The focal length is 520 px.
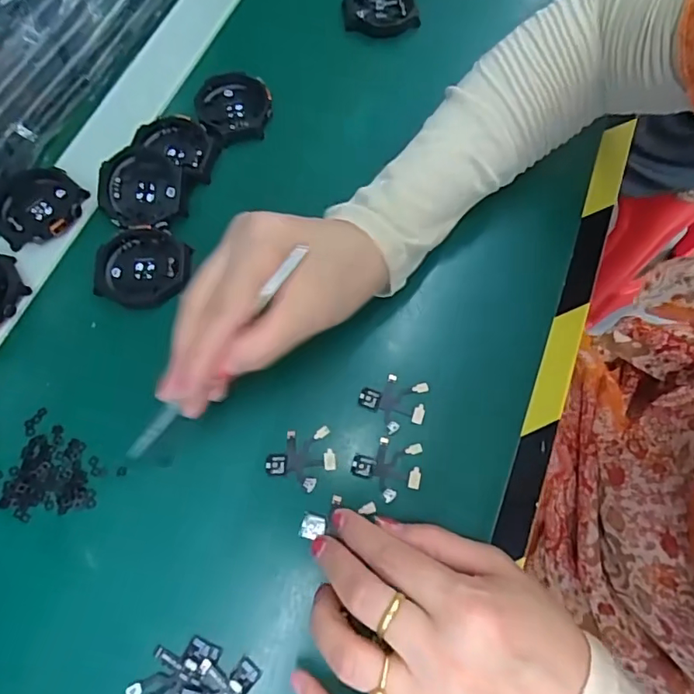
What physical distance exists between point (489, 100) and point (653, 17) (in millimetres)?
86

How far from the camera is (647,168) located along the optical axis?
713mm

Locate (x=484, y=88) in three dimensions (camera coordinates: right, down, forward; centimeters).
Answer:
(7.7, -14.4, 28.9)

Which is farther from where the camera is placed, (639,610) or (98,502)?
(639,610)

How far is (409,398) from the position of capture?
284mm

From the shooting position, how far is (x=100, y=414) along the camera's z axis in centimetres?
27.7

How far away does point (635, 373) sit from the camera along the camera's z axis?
0.445m

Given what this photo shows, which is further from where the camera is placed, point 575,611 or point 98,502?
point 575,611

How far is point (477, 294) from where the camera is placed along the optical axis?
0.313 metres

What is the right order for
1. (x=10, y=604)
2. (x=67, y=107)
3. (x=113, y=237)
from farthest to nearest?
(x=67, y=107) → (x=113, y=237) → (x=10, y=604)

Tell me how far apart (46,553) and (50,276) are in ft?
0.503

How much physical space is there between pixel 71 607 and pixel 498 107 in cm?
33.5

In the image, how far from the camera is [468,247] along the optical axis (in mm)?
317

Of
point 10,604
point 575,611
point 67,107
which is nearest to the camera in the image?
point 10,604

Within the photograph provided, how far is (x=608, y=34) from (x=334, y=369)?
23.5 cm

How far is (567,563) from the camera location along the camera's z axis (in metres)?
0.394

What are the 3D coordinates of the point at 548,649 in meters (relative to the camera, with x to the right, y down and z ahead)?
(0.081, 0.122, 0.209)

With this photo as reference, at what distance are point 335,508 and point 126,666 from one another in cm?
11.7

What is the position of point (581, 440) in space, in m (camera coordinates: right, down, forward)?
(0.191, 0.076, 0.421)

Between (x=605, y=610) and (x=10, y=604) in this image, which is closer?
(x=10, y=604)

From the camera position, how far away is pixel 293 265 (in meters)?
0.230

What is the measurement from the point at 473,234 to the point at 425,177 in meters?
0.058

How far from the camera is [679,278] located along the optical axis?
0.862 ft
